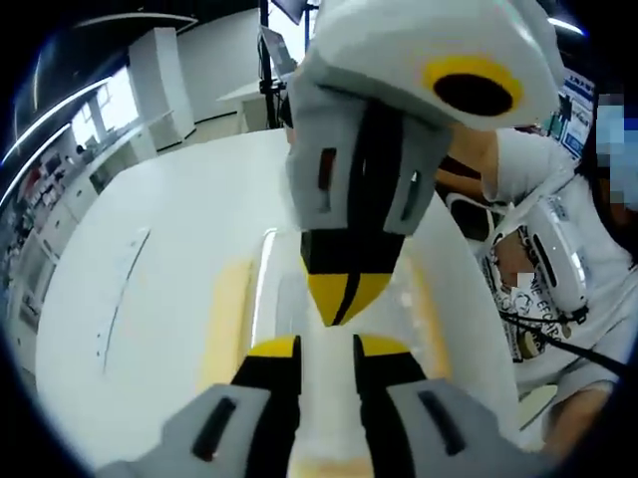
Quick one: the white table near (150, 249) nearer the lens than pixel (170, 326)? (yes/no)
no
I'd like the distance from the camera to the box lid near (299, 289). Measure in meters.
0.237 m
Depth of pixel (352, 401) from the viewer (meters)?
0.151 m
How far away does pixel (217, 241) sit from the point where this was shot (meters)?
0.290 m
Along the viewing direction, how far away is pixel (271, 186) (meters)?
0.377 m
what is distance between pixel (271, 186) and the white table near (150, 249)
Measure in meters.
0.263 m
Depth check: which is nearer the camera, pixel (239, 262) or pixel (434, 365)?
pixel (434, 365)
Tell me if pixel (408, 220) is beyond 0.2 m from the camera. (yes/no)
no
